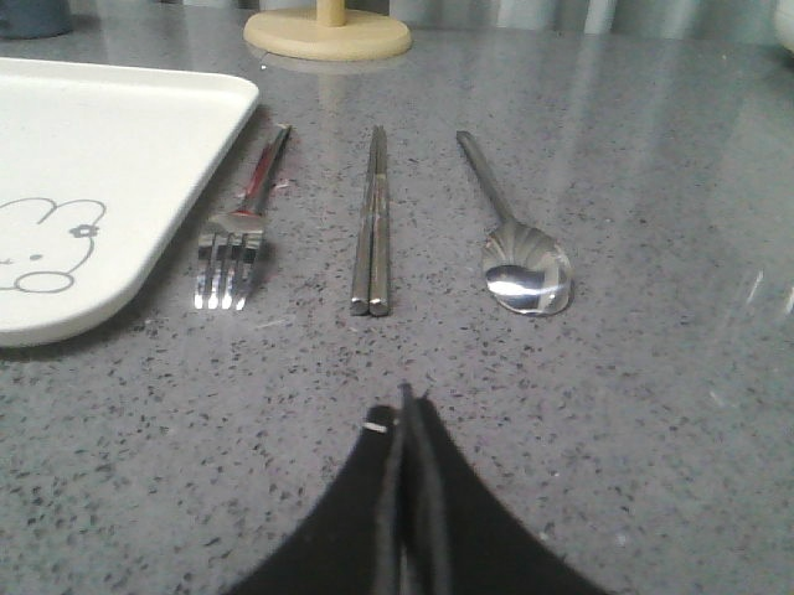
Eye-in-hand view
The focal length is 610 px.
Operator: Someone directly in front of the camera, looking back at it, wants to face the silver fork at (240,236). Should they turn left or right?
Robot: right
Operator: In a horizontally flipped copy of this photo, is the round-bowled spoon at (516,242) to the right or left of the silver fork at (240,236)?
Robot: left
